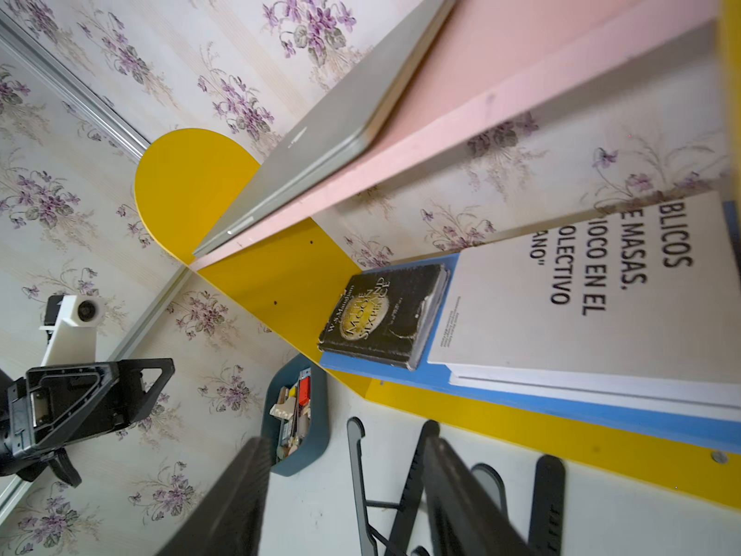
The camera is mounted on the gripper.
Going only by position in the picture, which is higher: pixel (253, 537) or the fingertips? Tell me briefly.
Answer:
The fingertips are higher in the picture.
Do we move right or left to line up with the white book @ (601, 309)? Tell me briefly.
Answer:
right
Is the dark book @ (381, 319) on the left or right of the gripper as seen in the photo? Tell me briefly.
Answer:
Easy: right.
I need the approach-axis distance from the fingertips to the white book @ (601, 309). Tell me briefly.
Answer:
Roughly 149 mm.
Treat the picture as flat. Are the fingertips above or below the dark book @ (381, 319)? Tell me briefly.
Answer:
The fingertips appear below the dark book @ (381, 319) in the picture.
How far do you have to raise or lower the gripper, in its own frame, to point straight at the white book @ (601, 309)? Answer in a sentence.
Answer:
Shift 45 mm down.
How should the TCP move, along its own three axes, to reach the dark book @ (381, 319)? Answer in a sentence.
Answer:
It's 61 mm right, 180 mm down and 337 mm forward.
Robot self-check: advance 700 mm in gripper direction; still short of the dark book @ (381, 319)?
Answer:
No
